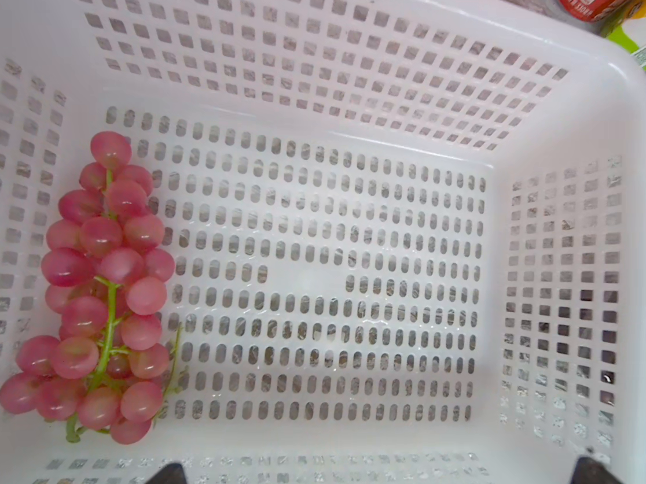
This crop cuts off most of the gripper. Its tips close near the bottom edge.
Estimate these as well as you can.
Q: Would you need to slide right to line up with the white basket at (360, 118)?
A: No.
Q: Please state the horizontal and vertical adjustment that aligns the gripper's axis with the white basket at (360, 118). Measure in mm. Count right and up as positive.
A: (-13, 50)
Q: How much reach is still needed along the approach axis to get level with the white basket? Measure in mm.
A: 202
